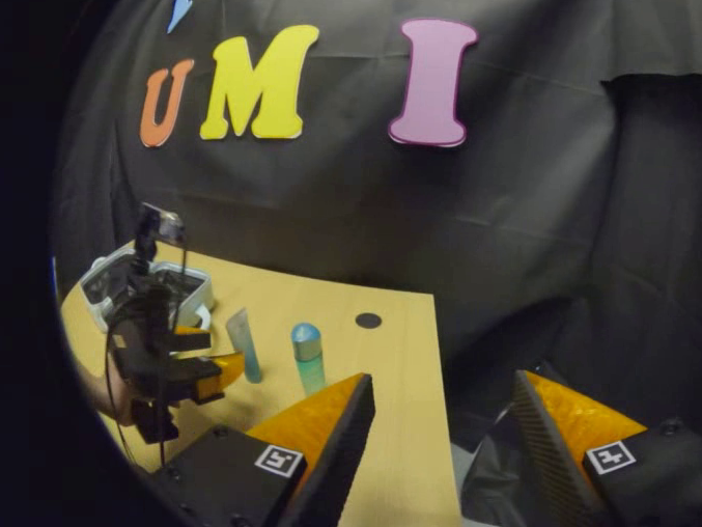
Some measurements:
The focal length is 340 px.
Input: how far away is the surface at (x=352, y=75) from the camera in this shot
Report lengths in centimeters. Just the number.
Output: 66.1
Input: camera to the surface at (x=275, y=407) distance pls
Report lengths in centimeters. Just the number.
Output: 47.6
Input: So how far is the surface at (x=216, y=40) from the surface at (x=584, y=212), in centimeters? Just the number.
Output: 107.3
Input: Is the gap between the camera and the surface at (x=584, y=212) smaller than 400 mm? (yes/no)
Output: no
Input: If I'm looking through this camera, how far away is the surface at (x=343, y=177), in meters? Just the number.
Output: 0.754
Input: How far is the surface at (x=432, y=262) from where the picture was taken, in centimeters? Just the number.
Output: 79.5
